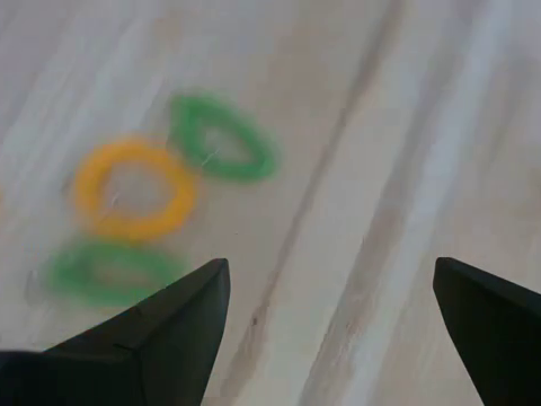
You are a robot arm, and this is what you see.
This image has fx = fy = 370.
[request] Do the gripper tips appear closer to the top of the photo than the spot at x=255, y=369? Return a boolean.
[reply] true
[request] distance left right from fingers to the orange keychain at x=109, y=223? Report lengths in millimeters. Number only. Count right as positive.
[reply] -95
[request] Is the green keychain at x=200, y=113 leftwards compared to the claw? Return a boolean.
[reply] true
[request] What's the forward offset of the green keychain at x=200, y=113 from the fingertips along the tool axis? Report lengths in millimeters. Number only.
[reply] 92
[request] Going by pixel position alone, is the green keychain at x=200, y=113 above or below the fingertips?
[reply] above
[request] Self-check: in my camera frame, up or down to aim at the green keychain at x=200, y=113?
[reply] up
